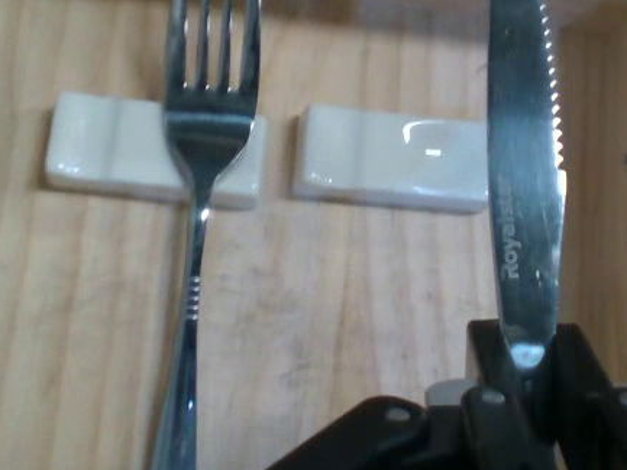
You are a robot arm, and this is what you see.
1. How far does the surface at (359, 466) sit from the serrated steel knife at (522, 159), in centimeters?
8.1 cm.
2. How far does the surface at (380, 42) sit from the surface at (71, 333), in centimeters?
16.4 cm.
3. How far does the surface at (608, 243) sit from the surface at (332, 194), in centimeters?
10.9 cm.
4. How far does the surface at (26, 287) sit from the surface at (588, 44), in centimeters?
24.3 cm.
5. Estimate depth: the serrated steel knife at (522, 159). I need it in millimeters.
176 mm.
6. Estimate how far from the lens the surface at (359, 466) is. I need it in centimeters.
12.2 cm.
